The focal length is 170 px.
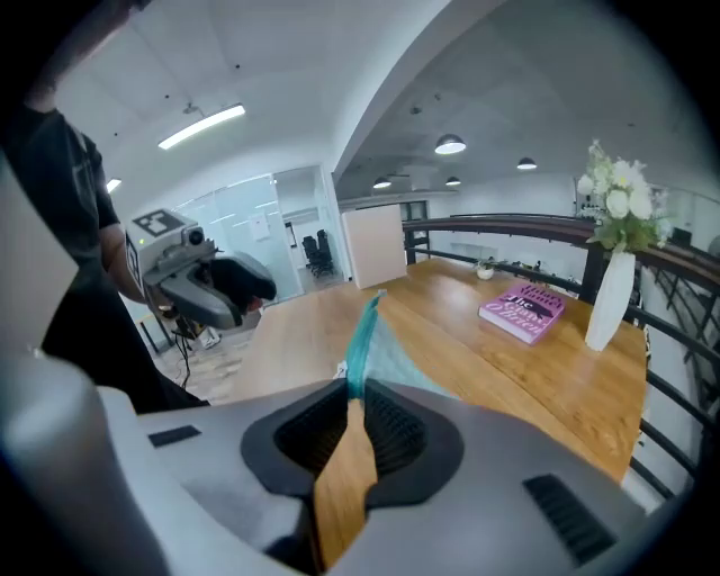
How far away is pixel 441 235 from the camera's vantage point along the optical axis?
21.973ft

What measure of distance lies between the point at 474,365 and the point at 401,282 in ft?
1.571

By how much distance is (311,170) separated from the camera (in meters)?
2.991

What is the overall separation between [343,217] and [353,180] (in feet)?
17.252

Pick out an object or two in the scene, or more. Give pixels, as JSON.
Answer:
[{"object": "teal strip", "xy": [362, 336]}]

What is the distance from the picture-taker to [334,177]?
3.049 metres

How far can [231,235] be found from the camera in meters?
2.737

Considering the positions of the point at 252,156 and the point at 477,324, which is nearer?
the point at 477,324

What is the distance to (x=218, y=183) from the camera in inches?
91.37

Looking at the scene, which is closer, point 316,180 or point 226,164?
point 226,164

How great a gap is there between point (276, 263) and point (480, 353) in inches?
140.69

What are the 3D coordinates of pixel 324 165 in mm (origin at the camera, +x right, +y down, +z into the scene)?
(-644, -2448, 2743)

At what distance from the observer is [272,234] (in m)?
2.989

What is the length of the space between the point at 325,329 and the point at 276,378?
204mm

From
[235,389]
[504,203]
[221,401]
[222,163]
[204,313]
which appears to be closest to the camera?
[204,313]

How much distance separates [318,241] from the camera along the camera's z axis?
4.576m

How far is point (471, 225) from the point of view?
2.549ft

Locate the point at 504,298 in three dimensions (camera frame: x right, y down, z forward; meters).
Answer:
(0.400, 0.010, 0.384)
